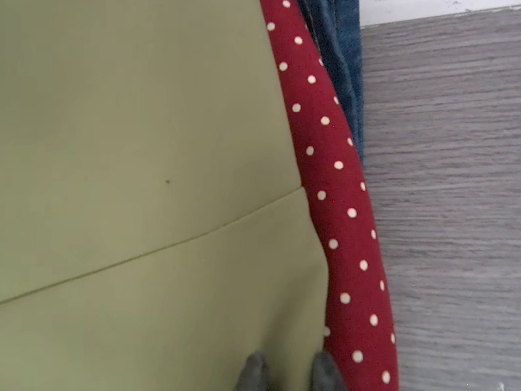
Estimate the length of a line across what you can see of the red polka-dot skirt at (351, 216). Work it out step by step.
True size ≈ 2.2 cm
Edges: (313, 224), (373, 212)
Size in the image = √((373 − 313)² + (224 − 212)²) = 61 px
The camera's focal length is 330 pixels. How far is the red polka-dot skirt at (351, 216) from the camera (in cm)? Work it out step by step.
Distance = focal length × true size ÷ size in the image = 330 × 2.2 ÷ 61 = 11.9 cm
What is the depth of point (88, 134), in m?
0.11
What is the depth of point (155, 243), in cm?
10.8
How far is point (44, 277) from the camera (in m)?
0.11
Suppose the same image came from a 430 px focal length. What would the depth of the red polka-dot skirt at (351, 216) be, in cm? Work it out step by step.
Distance = focal length × true size ÷ size in the image = 430 × 2.2 ÷ 61 = 15.5 cm
